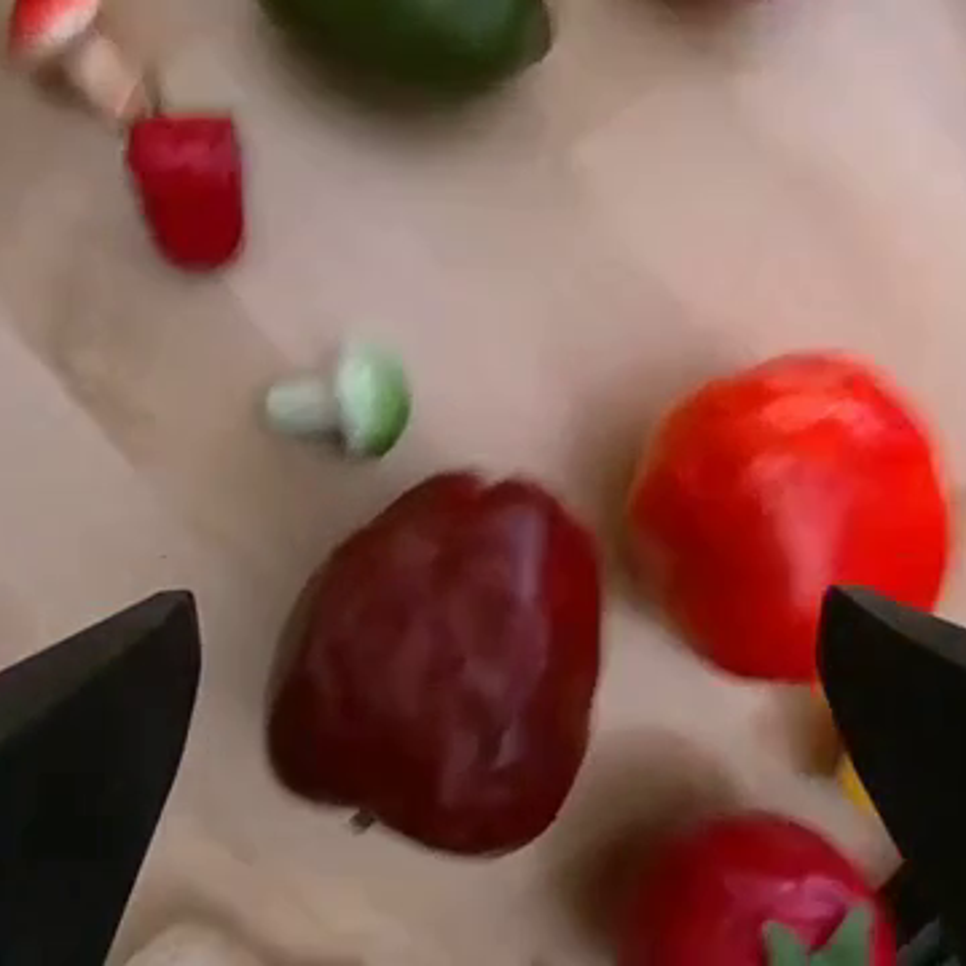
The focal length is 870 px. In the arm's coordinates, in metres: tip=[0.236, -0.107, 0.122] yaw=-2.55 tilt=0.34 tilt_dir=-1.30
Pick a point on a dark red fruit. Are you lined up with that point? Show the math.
Dark red fruit: pixel (438, 658)
Spot straight below the gripper: (433, 557)
Gap right in the picture ~ 0.000 m
Gap up in the picture ~ -0.019 m
Picture right, in the arm's axes = (cos(yaw), sin(yaw)) = (cos(-2.55), sin(-2.55)) = (-0.830, -0.558)
Picture up, in the arm's axes = (-sin(yaw), cos(yaw)) = (0.558, -0.830)
Move = gap right * picture right + gap up * picture up = 0.000 * (-0.830, -0.558) + (-0.019) * (0.558, -0.830) = (-0.011, 0.016) m
Goal = tip + move = (0.236, -0.107) + (-0.011, 0.016) = (0.225, -0.091) m
Distance to move = sqrt((-0.011)**2 + 0.016**2) = 0.019 m
Lined up (within 0.02 m)? 0.019 < 0.02, so yes
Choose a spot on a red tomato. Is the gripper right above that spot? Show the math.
Red tomato: pixel (787, 511)
Spot straight below the gripper: (433, 557)
Gap right in the picture ~ 0.080 m
Gap up in the picture ~ 0.009 m
Picture right, in the arm's axes = (cos(yaw), sin(yaw)) = (cos(-2.55), sin(-2.55)) = (-0.830, -0.558)
Picture up, in the arm's axes = (-sin(yaw), cos(yaw)) = (0.558, -0.830)
Move = gap right * picture right + gap up * picture up = 0.080 * (-0.830, -0.558) + 0.009 * (0.558, -0.830) = (-0.061, -0.052) m
Goal = tip + move = (0.236, -0.107) + (-0.061, -0.052) = (0.175, -0.159) m
Distance to move = sqrt((-0.061)**2 + (-0.052)**2) = 0.080 m
Lined up (within 0.02 m)? 0.080 >= 0.02, so no
